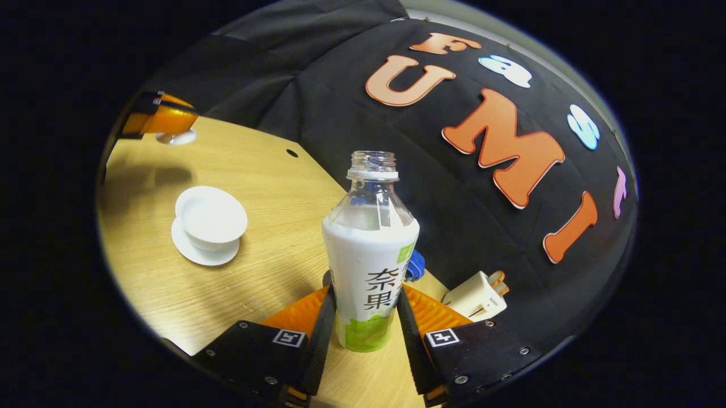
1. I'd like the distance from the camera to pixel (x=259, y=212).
around 28.3 centimeters
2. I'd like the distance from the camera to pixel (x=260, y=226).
around 26.0 centimeters
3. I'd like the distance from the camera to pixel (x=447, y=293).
around 45.0 centimeters
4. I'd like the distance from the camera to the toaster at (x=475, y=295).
around 31.0 centimeters
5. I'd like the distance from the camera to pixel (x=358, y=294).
around 9.4 centimeters
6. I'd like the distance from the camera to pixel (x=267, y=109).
around 63.8 centimeters
